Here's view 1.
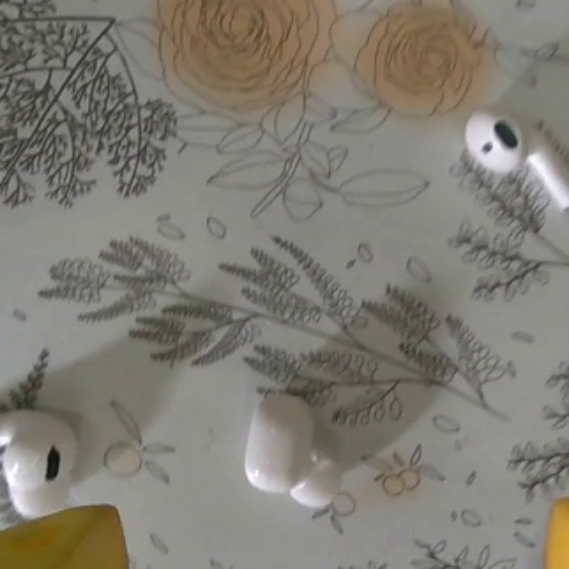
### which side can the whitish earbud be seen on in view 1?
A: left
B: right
B

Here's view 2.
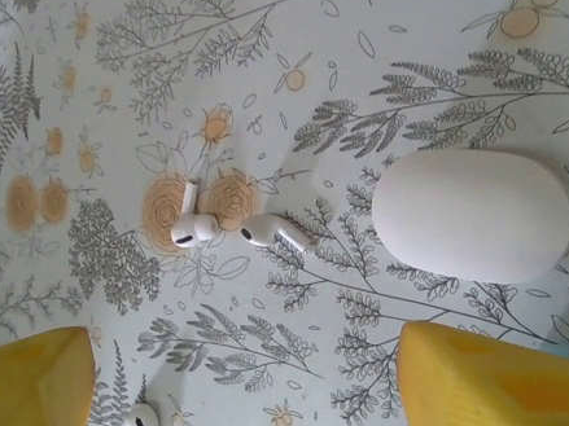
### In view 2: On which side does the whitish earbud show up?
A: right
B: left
B

